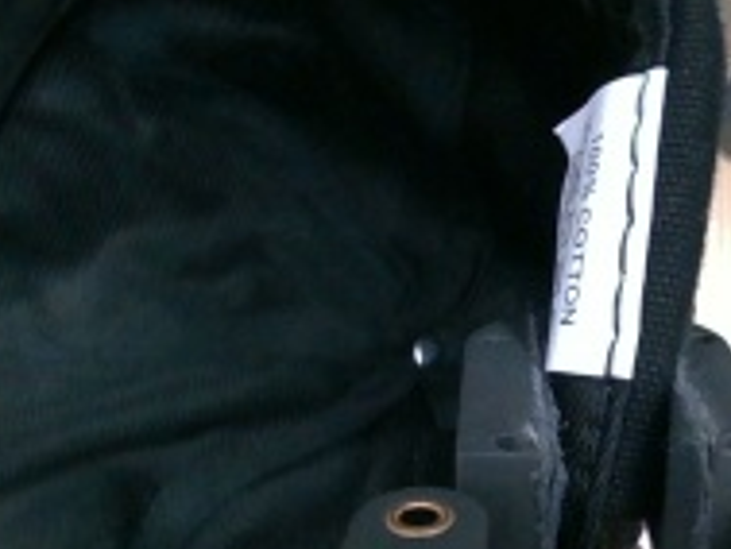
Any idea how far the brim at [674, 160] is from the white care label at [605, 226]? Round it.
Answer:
0.01 meters
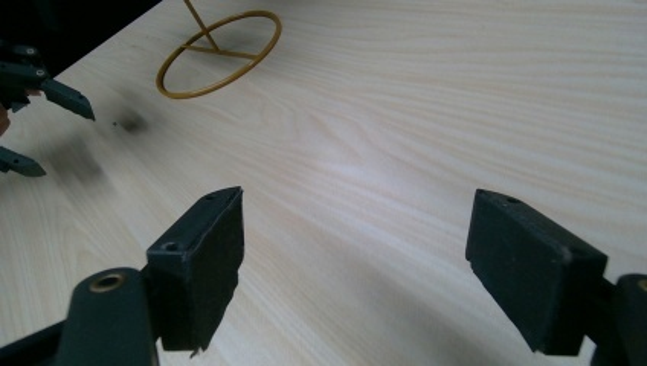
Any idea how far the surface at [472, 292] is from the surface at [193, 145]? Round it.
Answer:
0.24 meters
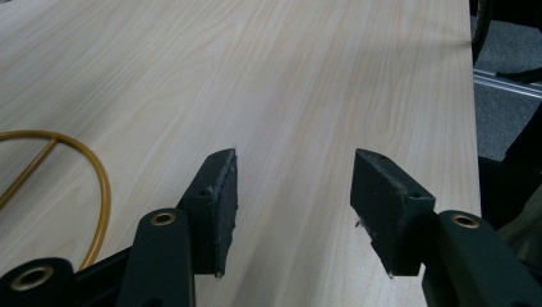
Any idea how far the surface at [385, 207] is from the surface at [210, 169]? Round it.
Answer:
0.06 meters
